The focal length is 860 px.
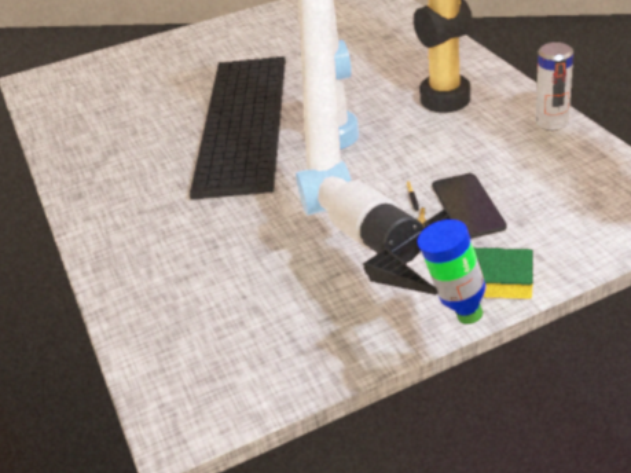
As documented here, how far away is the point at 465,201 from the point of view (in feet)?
4.08

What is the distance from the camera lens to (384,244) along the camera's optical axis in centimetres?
99.1

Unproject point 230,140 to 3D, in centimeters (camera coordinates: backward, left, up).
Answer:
(-143.5, 14.0, 15.8)

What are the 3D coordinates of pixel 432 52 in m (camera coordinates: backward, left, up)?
(-1.412, -0.193, 0.303)

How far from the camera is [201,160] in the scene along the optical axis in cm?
139.9

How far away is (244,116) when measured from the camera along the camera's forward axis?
1.49 metres

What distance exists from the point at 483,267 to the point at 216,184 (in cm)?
45.7

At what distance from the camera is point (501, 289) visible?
107.7 cm

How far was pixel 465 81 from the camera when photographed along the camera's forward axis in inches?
57.48

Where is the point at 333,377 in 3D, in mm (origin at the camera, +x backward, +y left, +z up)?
(-1021, -22, -167)

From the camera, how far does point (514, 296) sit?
108.0cm

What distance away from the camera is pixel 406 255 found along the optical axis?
3.316ft

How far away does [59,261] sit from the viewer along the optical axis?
264.5cm

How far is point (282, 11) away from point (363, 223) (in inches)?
37.76
